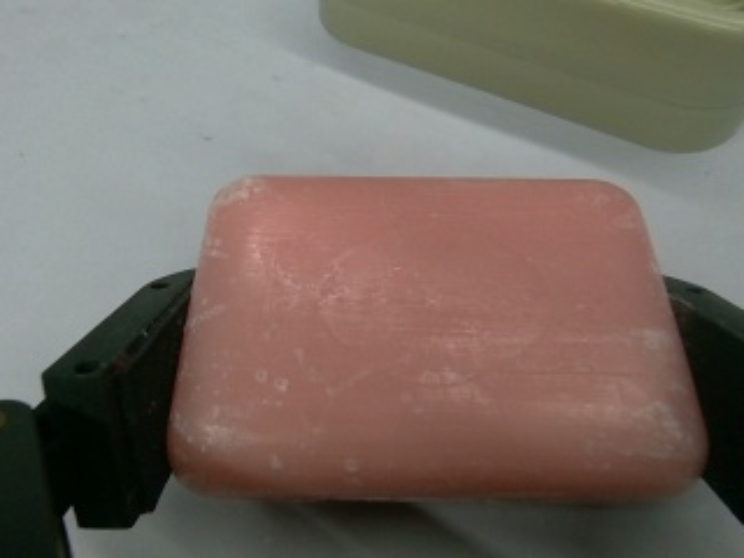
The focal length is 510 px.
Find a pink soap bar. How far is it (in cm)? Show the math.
Location: (433, 354)
Edge pixels: (187, 337), (680, 341)
Size in pixels = √((680 − 187)² + (341 − 337)²) = 493 px
Physical size ≈ 7.0 cm
Distance = focal length × physical size ÷ size in pixels = 510 × 7.0 ÷ 493 = 7.2 cm
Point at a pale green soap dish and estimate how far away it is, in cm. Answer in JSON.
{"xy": [652, 68], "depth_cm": 11.1}
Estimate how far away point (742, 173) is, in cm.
12.3
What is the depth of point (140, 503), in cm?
6.9
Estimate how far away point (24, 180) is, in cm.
12.9
